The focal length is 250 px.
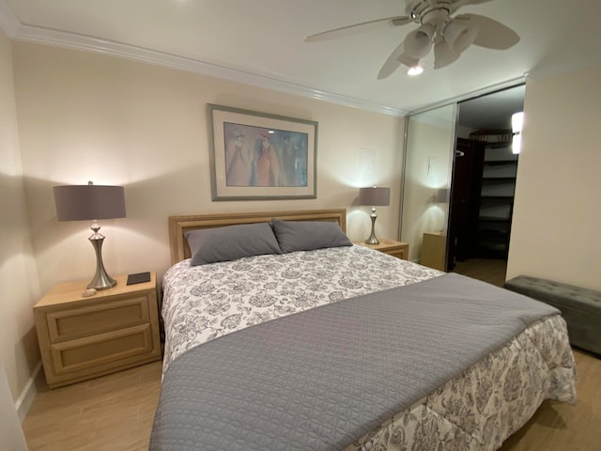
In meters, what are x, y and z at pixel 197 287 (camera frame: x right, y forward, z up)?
(-0.65, 1.61, -0.40)

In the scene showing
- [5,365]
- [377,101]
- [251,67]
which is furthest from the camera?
[377,101]

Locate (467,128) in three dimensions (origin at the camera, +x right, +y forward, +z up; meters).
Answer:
(2.98, 4.54, 1.74)

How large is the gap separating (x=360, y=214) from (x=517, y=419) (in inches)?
100

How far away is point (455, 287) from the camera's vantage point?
1.61 meters

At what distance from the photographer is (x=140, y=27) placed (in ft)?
5.82

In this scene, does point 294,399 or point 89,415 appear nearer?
point 294,399

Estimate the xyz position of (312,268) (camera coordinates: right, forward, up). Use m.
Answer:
(0.09, 2.00, -0.34)

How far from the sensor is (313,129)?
294cm

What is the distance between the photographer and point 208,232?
2230mm

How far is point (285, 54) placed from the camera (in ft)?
6.98

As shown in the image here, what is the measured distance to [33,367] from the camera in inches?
68.0

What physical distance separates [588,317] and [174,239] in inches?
137

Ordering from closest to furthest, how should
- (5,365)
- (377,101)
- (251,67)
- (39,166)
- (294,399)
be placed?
(294,399), (5,365), (39,166), (251,67), (377,101)

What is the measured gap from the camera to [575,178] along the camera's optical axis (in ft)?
7.43

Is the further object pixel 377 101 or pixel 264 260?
pixel 377 101

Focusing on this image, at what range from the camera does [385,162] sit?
3.62m

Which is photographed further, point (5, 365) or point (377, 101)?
point (377, 101)

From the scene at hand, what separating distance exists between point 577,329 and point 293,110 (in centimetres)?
323

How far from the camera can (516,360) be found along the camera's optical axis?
3.77 feet

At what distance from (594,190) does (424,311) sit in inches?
86.6

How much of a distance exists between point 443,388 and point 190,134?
2530 mm

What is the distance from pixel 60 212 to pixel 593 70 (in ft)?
13.8
